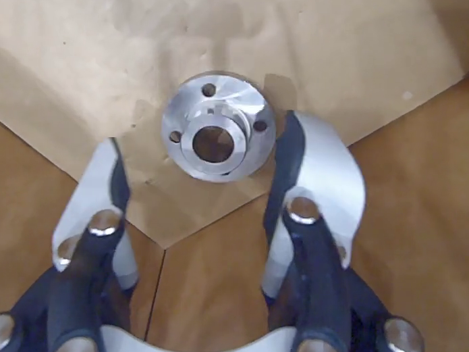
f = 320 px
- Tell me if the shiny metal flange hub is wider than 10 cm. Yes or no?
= No.
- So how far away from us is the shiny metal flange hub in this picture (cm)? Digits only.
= 14.9
